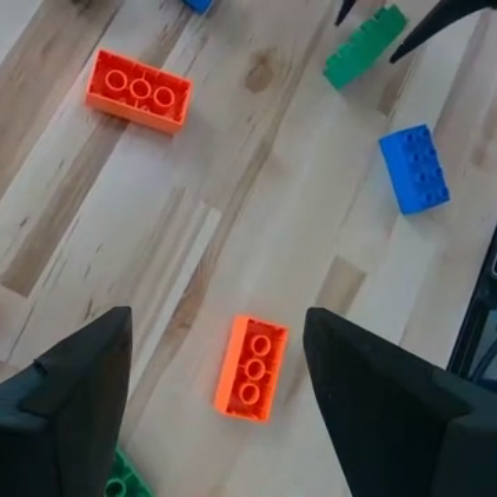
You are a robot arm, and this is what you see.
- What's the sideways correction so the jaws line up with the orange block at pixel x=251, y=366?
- 3.4cm right
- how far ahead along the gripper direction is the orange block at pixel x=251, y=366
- Around 16.2cm
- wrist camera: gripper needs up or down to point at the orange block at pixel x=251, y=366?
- Down
